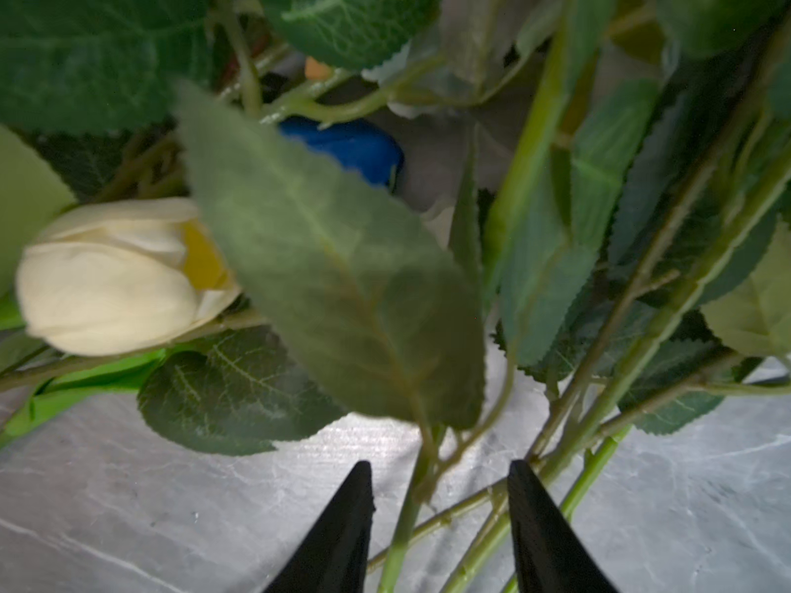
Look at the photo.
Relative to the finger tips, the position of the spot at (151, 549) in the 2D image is lower.
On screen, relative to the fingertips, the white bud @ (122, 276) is higher.
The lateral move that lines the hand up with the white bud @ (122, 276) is 7 centimeters to the left.
